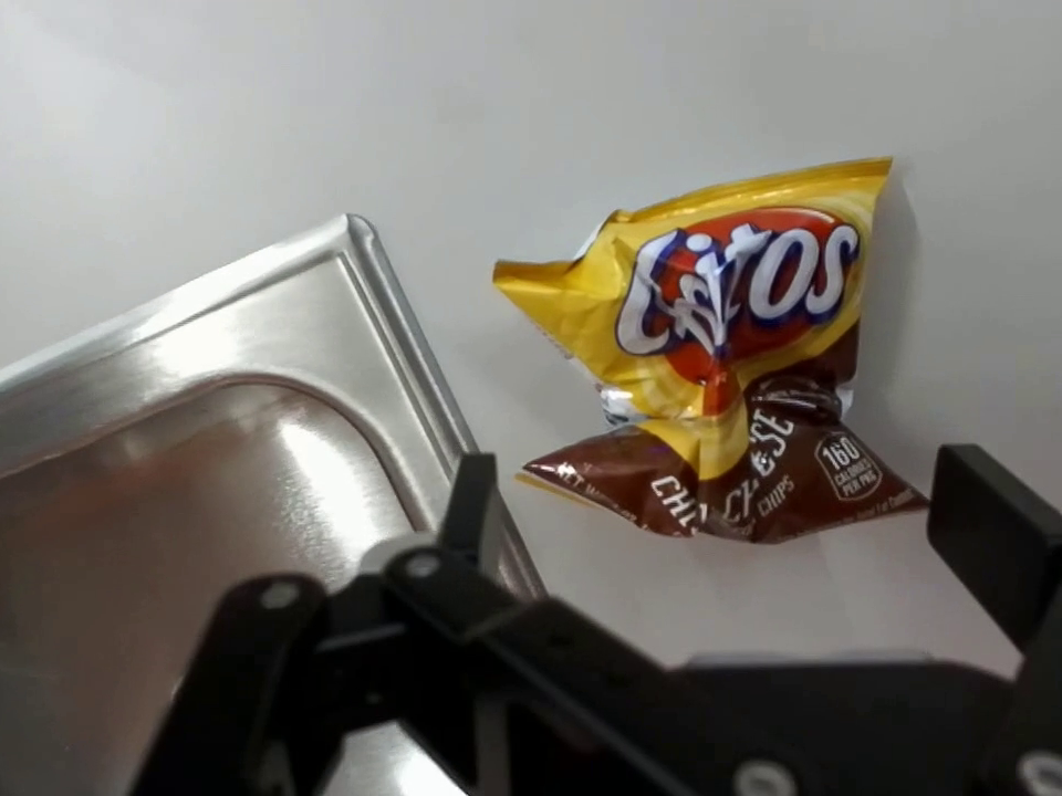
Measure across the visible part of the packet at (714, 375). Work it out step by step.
Actual size ≈ 10.0 cm
Edges: (688, 194), (738, 539)
Size in the image = √((738 - 688)² + (539 - 194)²) = 349 px
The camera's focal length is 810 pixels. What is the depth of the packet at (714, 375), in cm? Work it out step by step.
Distance from the camera = focal length · actual size / size in the image = 810 · 10.0 / 349 = 23.2 cm
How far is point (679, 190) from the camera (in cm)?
25.2
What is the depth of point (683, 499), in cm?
21.7
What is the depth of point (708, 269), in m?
0.210
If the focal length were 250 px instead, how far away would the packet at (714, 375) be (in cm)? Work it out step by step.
Distance from the camera = focal length · actual size / size in the image = 250 · 10.0 / 349 = 7.2 cm
